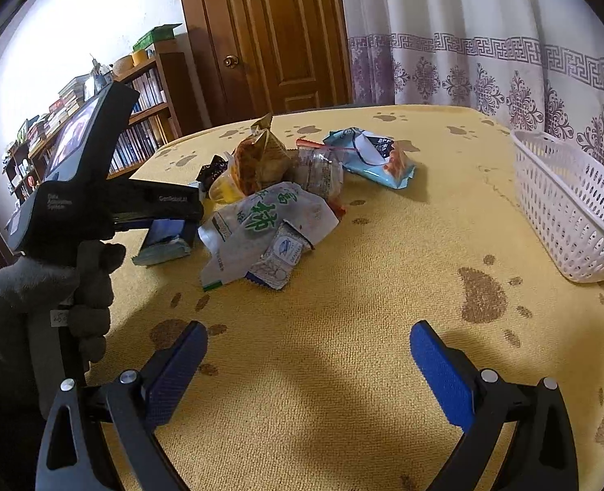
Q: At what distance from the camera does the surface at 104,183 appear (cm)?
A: That's 10.5 cm.
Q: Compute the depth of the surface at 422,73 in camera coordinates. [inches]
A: Roughly 22.7 in from the viewpoint.
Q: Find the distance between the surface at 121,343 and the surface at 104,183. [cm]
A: My estimate is 12.1 cm.
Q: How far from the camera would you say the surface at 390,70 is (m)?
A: Approximately 0.681 m.
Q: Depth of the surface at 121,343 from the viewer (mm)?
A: Maybe 147 mm.
